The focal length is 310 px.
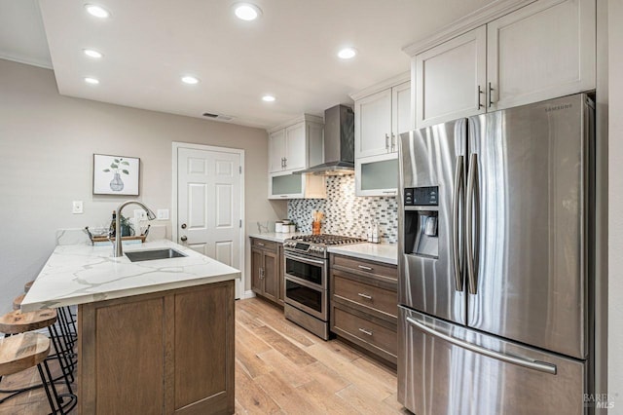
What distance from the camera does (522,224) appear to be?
1427 millimetres

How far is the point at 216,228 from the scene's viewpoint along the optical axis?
410 centimetres

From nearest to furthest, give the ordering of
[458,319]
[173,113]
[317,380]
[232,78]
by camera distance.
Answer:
[458,319], [317,380], [232,78], [173,113]

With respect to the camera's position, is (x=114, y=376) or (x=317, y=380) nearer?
(x=114, y=376)

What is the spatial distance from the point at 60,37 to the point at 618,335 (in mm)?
3410

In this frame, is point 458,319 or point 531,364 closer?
point 531,364

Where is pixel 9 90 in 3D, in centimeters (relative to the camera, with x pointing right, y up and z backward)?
(-281, 109, -286)

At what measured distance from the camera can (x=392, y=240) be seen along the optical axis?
315 centimetres

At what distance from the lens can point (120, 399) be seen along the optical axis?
5.03 ft

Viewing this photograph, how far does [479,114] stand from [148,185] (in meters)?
3.44

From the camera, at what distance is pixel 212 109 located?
3.61 meters

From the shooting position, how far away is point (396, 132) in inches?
105

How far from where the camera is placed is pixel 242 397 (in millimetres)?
2080

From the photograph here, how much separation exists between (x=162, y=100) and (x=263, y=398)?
301 cm

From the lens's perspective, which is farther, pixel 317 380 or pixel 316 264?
pixel 316 264

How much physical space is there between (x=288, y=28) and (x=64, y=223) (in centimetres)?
294

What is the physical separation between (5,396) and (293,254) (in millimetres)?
2408

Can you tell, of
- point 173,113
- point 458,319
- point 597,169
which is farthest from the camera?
point 173,113

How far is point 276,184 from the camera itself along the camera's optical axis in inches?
174

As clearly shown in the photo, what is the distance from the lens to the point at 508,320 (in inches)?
57.7

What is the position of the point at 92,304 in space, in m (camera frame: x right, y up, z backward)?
(-1.04, -0.46, -1.46)

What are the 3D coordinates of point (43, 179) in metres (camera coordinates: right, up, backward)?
(-2.63, 0.27, -3.01)

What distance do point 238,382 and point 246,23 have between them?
2450 millimetres
